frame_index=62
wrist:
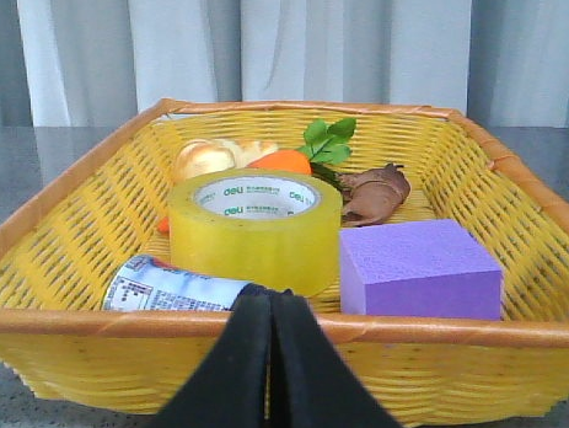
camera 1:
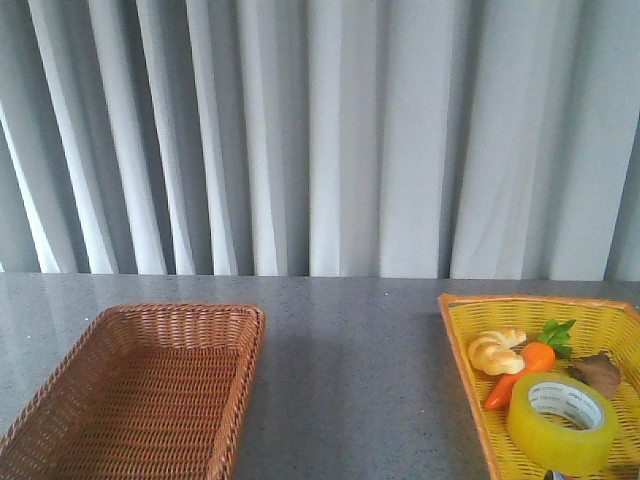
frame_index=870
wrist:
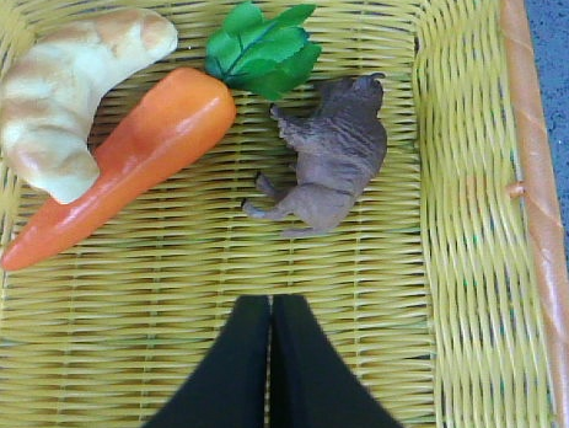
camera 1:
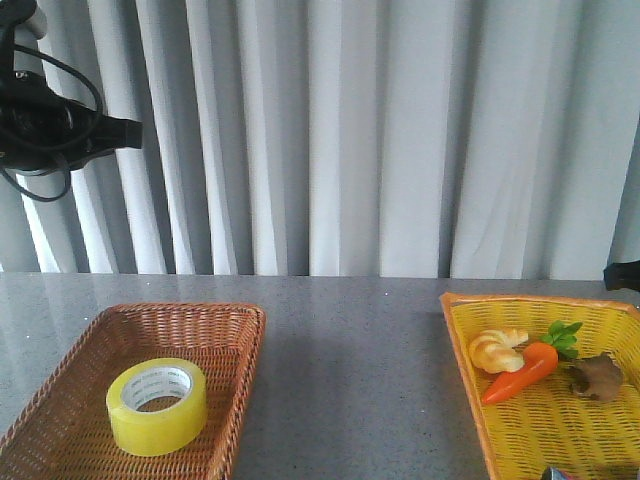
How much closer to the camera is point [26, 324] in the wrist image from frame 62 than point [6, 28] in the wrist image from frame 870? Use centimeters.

9.1 centimetres.

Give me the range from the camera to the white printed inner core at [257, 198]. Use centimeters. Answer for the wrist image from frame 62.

41.7 centimetres.

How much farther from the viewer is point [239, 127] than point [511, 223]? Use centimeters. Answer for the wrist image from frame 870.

6.2 centimetres.

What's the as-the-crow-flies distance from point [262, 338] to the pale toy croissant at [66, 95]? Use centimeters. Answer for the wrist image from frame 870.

22.7 centimetres.

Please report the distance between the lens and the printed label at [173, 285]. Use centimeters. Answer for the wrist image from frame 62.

27.7 centimetres.

